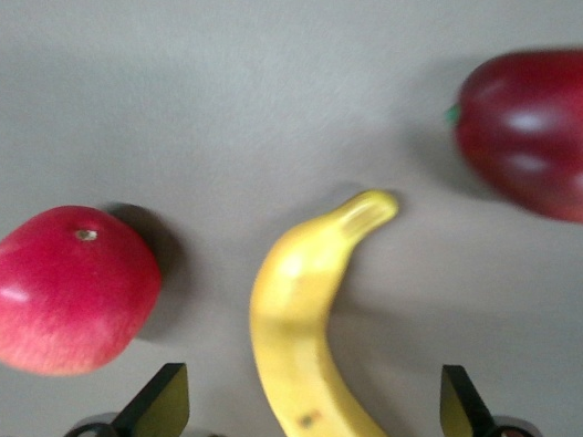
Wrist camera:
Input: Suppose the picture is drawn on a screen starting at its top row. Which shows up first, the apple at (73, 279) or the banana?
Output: the apple
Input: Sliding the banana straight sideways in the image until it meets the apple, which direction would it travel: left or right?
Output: left
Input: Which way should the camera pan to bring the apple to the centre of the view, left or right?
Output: left
